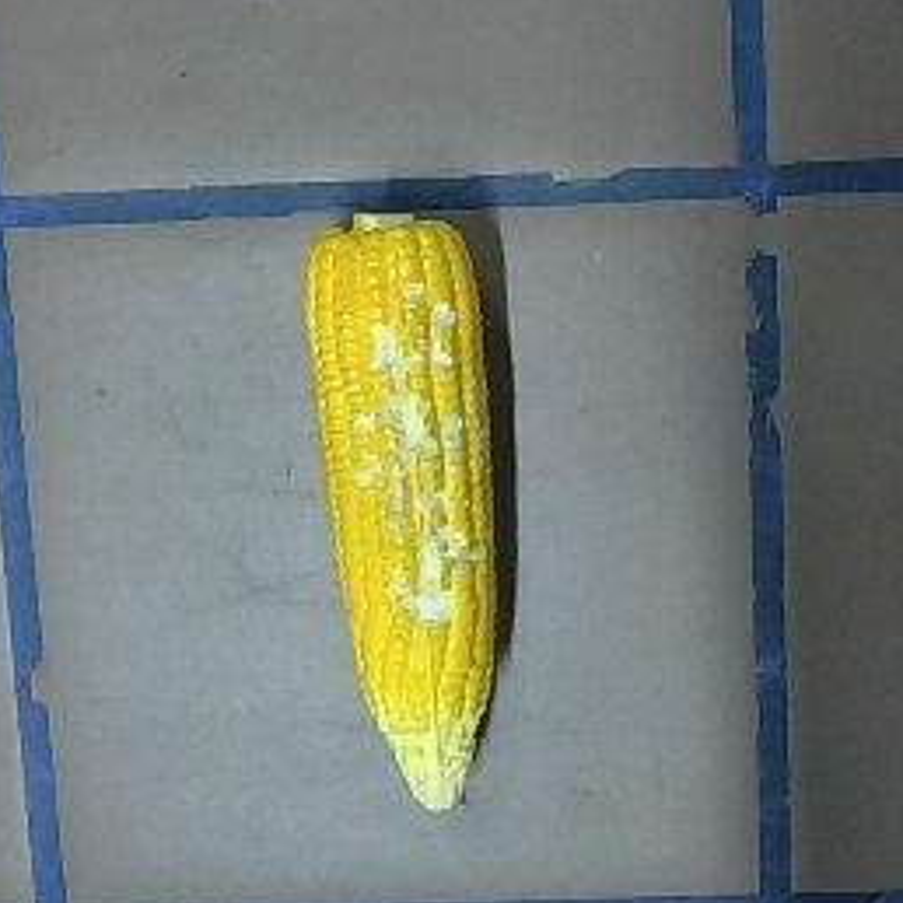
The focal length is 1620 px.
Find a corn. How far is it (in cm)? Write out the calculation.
Pixel: (393, 330)
Opposite edges: (387, 220), (427, 806)
Span in the image = √((427 - 387)² + (806 - 220)²) = 587 px
True span ≈ 18.0 cm
Distance = focal length · true span / span in the image = 1620 · 18.0 / 587 = 49.7 cm
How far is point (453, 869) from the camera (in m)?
0.531
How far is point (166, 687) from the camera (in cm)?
52.3
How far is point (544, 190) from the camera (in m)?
0.494
